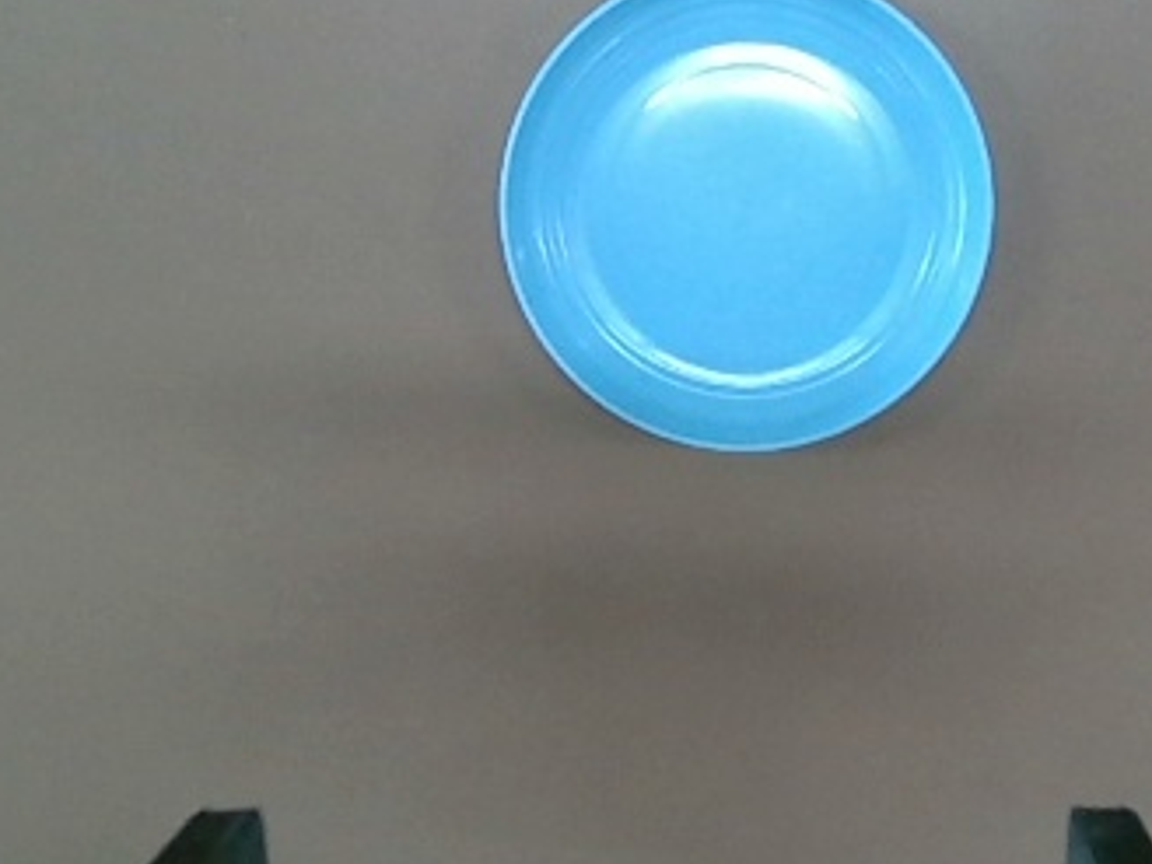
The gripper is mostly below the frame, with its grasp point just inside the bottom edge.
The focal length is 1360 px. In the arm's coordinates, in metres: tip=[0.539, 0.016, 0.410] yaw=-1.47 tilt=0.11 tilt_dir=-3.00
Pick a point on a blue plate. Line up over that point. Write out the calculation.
Blue plate: at (751, 187)
Going straight down, the gripper lands at: (727, 287)
Gap right in the image ≈ 0.010 m
Gap up in the image ≈ 0.041 m
Image right, in the arm's axes = (cos(yaw), sin(yaw)) = (cos(-1.47), sin(-1.47)) = (0.101, -0.995)
Image up, in the arm's axes = (-sin(yaw), cos(yaw)) = (0.995, 0.101)
Move = gap right × image right + gap up × image up = 0.010 × (0.101, -0.995) + 0.041 × (0.995, 0.101) = (0.042, -0.006) m
Target = tip + move = (0.539, 0.016) + (0.042, -0.006) = (0.581, 0.010) m
Length of the move = √(0.042² + (-0.006)²) = 0.042 m
Lined up to begin with (within 0.02 m)? 0.042 ≥ 0.02, so no
